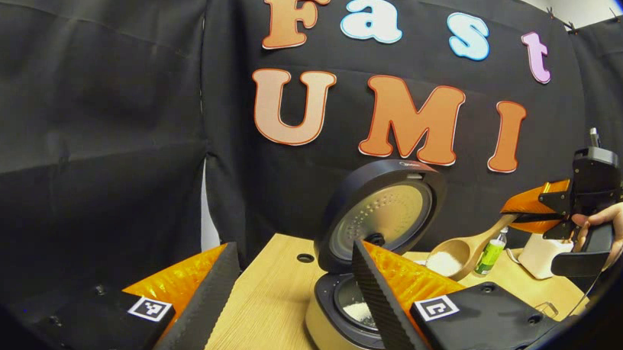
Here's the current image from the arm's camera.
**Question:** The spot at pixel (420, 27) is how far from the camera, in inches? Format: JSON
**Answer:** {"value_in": 28.3}

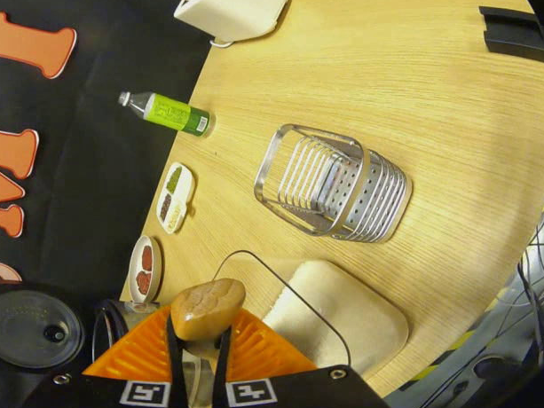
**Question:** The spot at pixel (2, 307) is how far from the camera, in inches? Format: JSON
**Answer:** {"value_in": 10.6}

